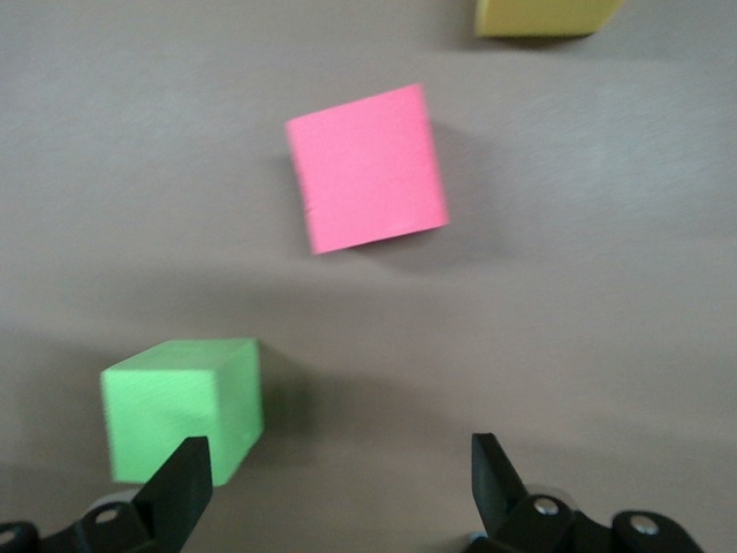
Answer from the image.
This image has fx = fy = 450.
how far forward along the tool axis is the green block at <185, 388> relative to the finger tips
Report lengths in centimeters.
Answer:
about 4.7 cm
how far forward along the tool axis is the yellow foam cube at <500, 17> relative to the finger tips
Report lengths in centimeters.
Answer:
about 6.3 cm
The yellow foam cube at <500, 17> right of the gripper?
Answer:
yes
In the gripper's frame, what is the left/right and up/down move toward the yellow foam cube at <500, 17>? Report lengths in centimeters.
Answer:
right by 7.2 cm, up by 17.5 cm
